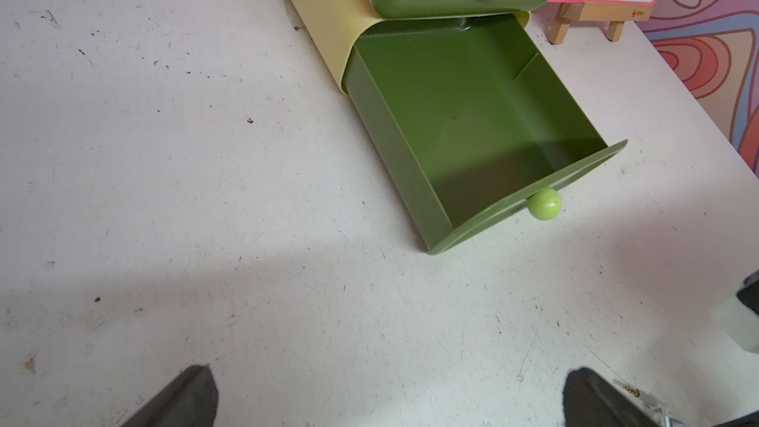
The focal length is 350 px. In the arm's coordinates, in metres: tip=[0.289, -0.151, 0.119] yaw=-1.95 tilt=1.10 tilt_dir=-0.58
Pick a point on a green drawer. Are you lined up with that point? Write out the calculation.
Green drawer: pixel (477, 125)
Where the gripper would land, going straight down: (321, 411)
Error right in the image ≈ 0.118 m
Error up in the image ≈ 0.220 m
Image right, in the arm's axes = (cos(yaw), sin(yaw)) = (cos(-1.95), sin(-1.95)) = (-0.370, -0.929)
Image up, in the arm's axes = (-sin(yaw), cos(yaw)) = (0.929, -0.370)
Move = error right · image right + error up · image up = 0.118 · (-0.370, -0.929) + 0.220 · (0.929, -0.370) = (0.161, -0.191) m
New position = tip + move = (0.289, -0.151) + (0.161, -0.191) = (0.450, -0.342) m
Distance to move = √(0.161² + (-0.191)²) = 0.250 m
Lined up (within 0.02 m)? 0.250 ≥ 0.02, so no
